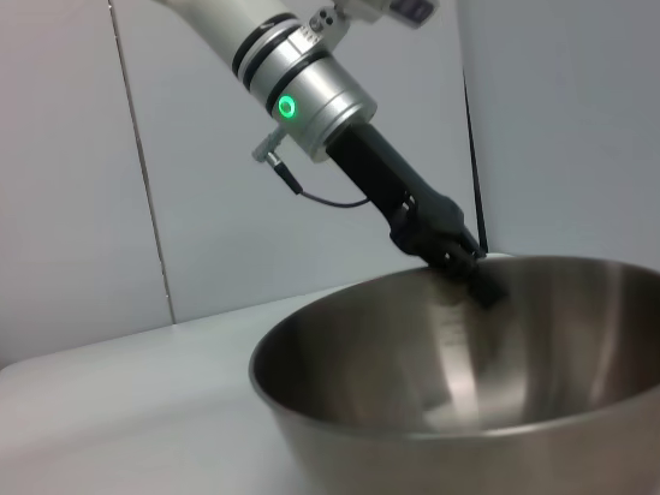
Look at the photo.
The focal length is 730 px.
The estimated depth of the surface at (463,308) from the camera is 50.5 centimeters.
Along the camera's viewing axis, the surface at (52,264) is 77.7 centimeters out.
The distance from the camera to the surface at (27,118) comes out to 74.4 centimeters.
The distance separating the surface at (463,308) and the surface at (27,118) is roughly 49.7 centimeters.
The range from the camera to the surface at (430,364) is 50.3 centimeters.
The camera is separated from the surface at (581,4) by 72.3 centimeters.
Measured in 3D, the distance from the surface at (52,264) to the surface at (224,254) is 18.3 centimeters.
